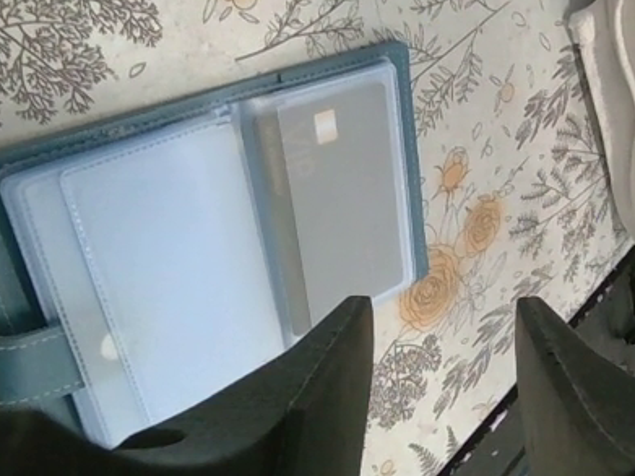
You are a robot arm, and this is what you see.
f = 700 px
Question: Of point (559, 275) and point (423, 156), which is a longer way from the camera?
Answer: point (559, 275)

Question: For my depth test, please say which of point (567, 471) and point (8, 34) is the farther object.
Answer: point (8, 34)

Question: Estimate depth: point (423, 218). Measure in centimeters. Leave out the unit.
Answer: 29.4

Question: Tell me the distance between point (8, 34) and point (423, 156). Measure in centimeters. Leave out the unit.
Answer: 16.0

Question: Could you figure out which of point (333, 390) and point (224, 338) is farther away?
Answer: point (224, 338)

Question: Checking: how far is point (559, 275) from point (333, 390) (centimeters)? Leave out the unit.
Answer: 32.4

